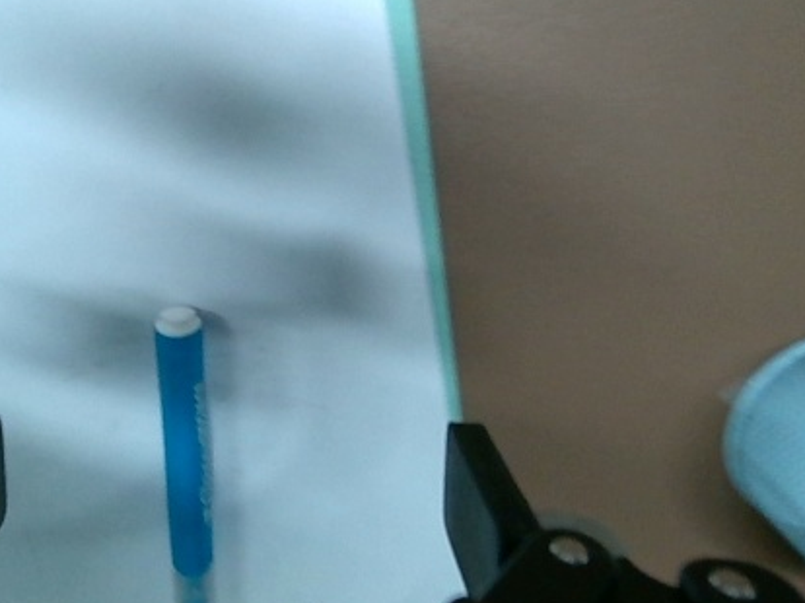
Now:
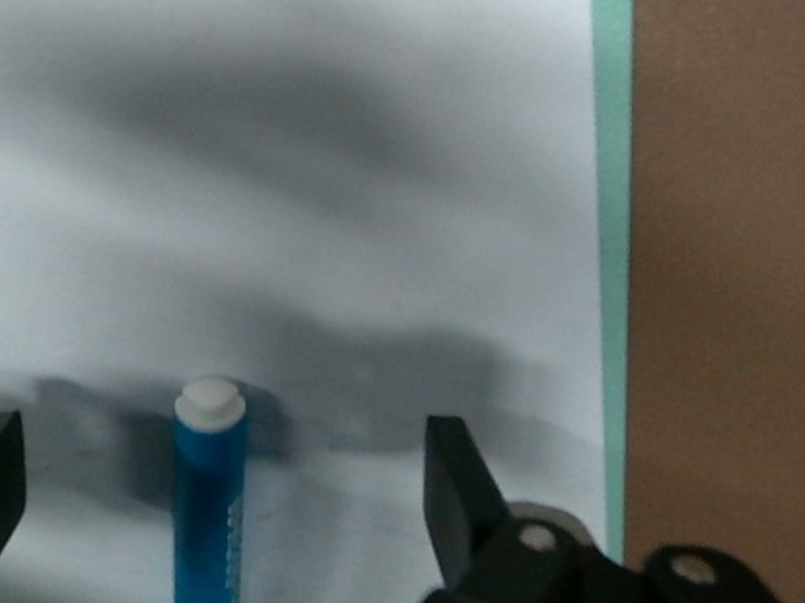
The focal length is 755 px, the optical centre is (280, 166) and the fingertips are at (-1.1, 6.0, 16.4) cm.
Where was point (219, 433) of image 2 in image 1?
[185, 336]
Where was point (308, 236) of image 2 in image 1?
[238, 182]
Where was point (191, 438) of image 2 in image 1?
[166, 341]
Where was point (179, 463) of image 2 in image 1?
[160, 357]
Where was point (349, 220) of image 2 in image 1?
[261, 170]
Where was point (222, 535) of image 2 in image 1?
[192, 404]
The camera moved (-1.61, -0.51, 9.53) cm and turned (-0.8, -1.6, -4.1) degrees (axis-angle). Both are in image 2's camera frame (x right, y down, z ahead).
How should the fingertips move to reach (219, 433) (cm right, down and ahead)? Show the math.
Match in image 1: (185, 336)
Lens distortion: small
Without the rotation = (185, 336) rotated by (0.8, 1.6, 4.1) degrees = (195, 318)
Disparity in y = 318 - 433 = -115 px
Pixels from centre = 318 - 166 = 152 px
Depth = (focal length * move down - pixels from centre * move ahead) / disparity = (755 * (-0.51) - 152 * 9.53) / (-115) = (-385.05 - 1448.56) / (-115) = -1833.61 / (-115) = 15.9 cm
Right of the camera = (x - centre x) * depth / focal length = (219 - 280) * 15.9 / 755 = -1.3 cm
Down from the camera = (y - centre y) * depth / focal length = (433 - 166) * 15.9 / 755 = 5.6 cm
Offset = (right, down, depth) - fingertips = (-1.3, 5.6, 15.9) - (-1.1, 6.0, 16.4) = (-0.2, -0.4, -0.5) cm
Would closing now pinch that exact spot? yes
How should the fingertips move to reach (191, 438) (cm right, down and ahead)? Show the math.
Match in image 1: (166, 341)
Lens distortion: small
Without the rotation = (166, 341) rotated by (0.8, 1.6, 4.1) degrees = (176, 321)
Disparity in y = 321 - 438 = -117 px
Pixels from centre = 321 - 166 = 155 px
Depth = (focal length * move down - pixels from centre * move ahead) / disparity = (755 * (-0.51) - 155 * 9.53) / (-117) = (-385.05 - 1477.15) / (-117) = -1862.2 / (-117) = 15.9 cm
Right of the camera = (x - centre x) * depth / focal length = (191 - 280) * 15.9 / 755 = -1.9 cm
Down from the camera = (y - centre y) * depth / focal length = (438 - 166) * 15.9 / 755 = 5.7 cm
Offset = (right, down, depth) - fingertips = (-1.9, 5.7, 15.9) - (-1.1, 6.0, 16.4) = (-0.8, -0.3, -0.5) cm
Would closing now pinch that exact spot? yes
